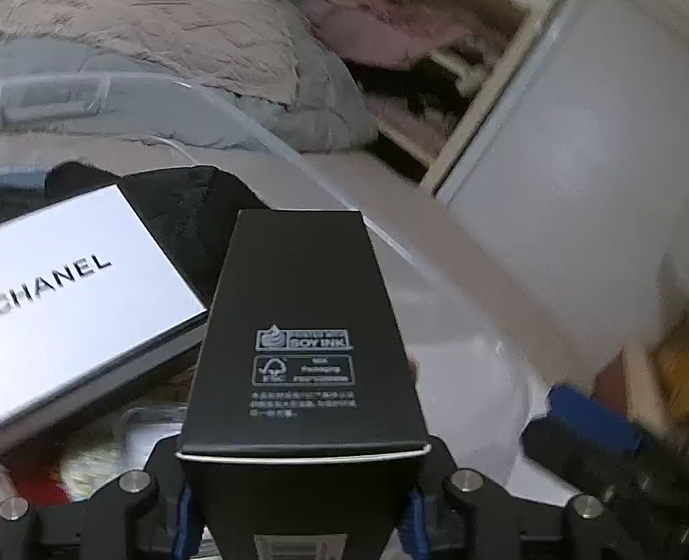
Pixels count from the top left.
Q: What is the direct line distance between the tall black box at <303, 366> and the white Chanel box at <54, 298> in cm? Use a full sentence.
A: Going straight from the tall black box at <303, 366> to the white Chanel box at <54, 298> covers 12.3 centimetres.
Q: please estimate depth for the tall black box at <303, 366>
Measure in cm. Use a full sentence.
A: Seen from the camera, the tall black box at <303, 366> lies at a depth of 8.7 centimetres.
Q: How far off is pixel <344, 14> from whoever took this picture in cm? Use a full sentence.
A: The range from the camera to pixel <344, 14> is 109.6 centimetres.
Q: whether pixel <328, 507> is farther from the viewer than the white Chanel box at <54, 298>
Yes or no?
A: No.
Q: What's nearer the camera in this picture, pixel <433, 175> or pixel <108, 519>? Use a full sentence.
A: Of pixel <433, 175> and pixel <108, 519>, the shallower in depth is pixel <108, 519>.
